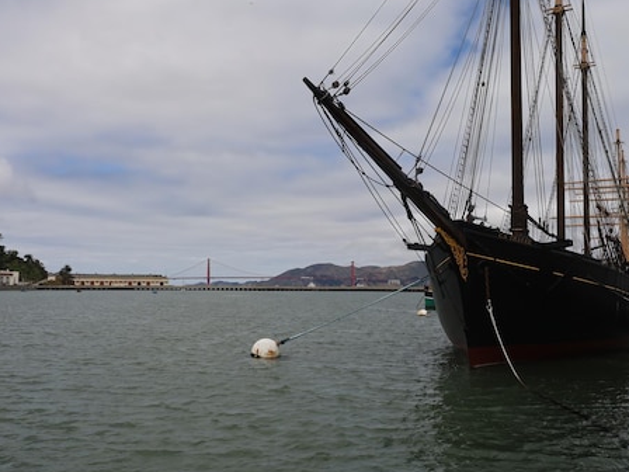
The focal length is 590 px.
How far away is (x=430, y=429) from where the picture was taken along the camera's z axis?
45.5ft

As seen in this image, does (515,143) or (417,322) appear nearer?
(515,143)

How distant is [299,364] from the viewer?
24.2 meters

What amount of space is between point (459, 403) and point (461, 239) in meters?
5.36

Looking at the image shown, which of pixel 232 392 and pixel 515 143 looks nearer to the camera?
pixel 232 392

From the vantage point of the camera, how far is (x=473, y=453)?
39.1 feet

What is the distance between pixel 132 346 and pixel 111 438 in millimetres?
20137

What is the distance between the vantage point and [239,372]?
22200 millimetres

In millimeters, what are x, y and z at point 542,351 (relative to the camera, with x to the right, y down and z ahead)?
(8537, 4349, 22742)

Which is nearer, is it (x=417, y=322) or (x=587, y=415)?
(x=587, y=415)

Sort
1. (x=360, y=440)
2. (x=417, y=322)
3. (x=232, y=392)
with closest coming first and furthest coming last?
(x=360, y=440)
(x=232, y=392)
(x=417, y=322)

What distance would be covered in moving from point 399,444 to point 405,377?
915 centimetres

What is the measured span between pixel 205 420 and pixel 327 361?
11.1m

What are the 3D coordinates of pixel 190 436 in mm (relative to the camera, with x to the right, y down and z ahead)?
(-2767, 4450, 13029)

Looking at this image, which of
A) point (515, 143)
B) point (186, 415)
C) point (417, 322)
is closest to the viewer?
point (186, 415)

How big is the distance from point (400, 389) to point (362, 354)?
9063 mm

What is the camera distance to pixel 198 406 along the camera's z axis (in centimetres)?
1614

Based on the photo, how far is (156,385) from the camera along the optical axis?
1940 centimetres

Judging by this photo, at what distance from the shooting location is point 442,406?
53.2 feet

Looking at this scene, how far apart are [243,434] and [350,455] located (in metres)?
2.81

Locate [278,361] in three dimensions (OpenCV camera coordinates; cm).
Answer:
(-153, 533, 2506)

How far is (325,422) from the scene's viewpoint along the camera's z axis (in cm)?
1438

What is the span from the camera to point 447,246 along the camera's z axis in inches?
796
